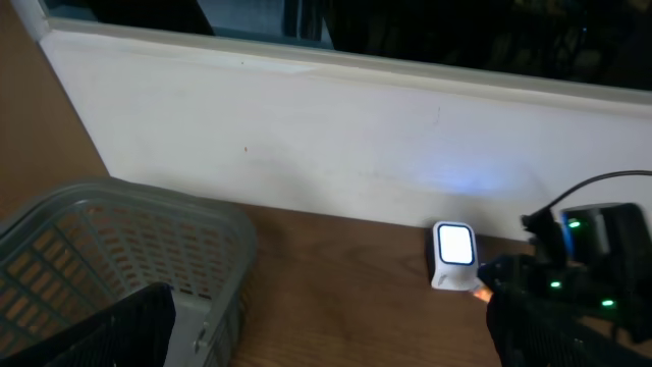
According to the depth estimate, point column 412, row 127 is 0.616 m from the camera.
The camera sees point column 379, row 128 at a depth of 0.626 m.
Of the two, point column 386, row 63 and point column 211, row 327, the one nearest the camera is point column 211, row 327.
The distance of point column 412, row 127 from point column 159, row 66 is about 0.472 m.
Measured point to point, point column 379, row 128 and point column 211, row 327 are 0.441 m apart.
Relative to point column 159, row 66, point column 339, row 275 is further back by 0.108 m.
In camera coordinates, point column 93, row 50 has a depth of 0.581 m.
